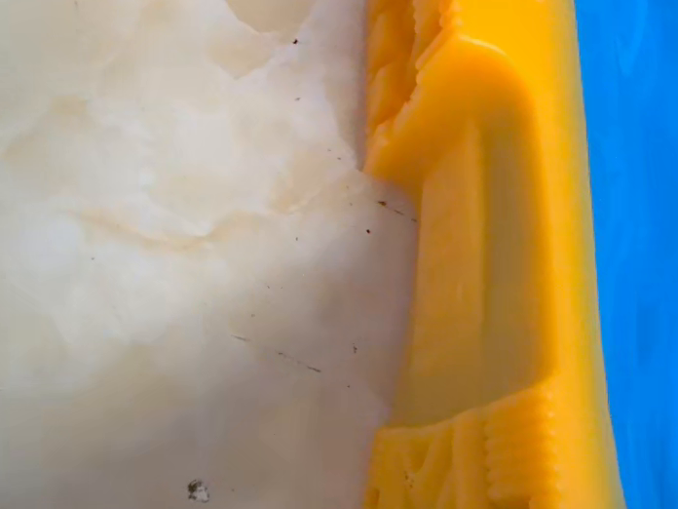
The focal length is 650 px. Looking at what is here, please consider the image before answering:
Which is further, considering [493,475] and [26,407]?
[26,407]

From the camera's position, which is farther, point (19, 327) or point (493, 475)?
point (19, 327)

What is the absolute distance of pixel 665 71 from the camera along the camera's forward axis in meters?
0.14

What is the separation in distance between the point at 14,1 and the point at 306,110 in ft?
0.20

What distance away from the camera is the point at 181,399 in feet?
0.51

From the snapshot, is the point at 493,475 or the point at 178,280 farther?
the point at 178,280

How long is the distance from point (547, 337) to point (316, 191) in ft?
0.28

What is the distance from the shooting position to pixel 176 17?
170 millimetres

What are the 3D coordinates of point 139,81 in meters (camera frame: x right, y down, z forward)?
(-0.041, -0.036, 0.166)

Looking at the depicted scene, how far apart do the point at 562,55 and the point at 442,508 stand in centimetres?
7.7

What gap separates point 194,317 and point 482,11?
3.49 inches

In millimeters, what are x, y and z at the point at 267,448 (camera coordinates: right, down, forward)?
(-14, 40, 157)

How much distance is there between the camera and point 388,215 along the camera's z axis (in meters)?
0.17

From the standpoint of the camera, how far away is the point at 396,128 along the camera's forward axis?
14.4 cm

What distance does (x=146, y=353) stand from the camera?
0.16 meters

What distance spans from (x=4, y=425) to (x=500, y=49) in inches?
4.57

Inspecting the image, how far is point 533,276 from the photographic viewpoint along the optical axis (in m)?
0.10

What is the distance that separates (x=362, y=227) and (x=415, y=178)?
2.1 centimetres

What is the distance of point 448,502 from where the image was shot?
10.9 cm

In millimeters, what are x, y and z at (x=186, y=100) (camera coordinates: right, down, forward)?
(-32, -33, 167)

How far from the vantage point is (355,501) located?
15.7 cm
